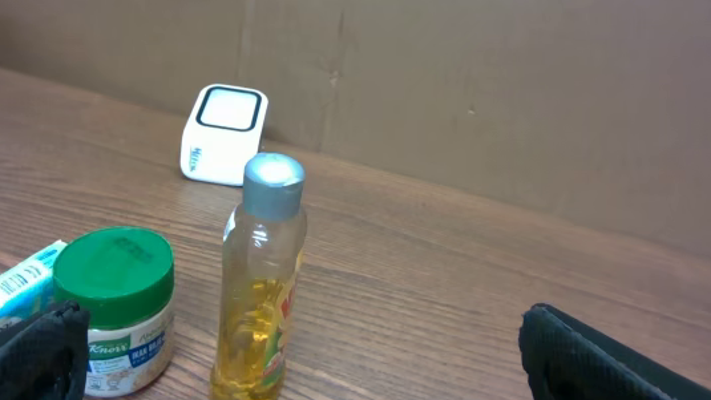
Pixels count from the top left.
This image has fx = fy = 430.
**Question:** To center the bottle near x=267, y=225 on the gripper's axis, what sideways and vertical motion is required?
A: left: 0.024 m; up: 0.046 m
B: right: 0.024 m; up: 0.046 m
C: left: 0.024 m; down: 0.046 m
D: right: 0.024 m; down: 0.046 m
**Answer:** C

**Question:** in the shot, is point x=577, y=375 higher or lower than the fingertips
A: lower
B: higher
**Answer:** A

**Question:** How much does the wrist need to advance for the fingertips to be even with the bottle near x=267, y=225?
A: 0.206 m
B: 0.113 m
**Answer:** B

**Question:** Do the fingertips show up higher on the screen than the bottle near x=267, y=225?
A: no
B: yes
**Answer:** A

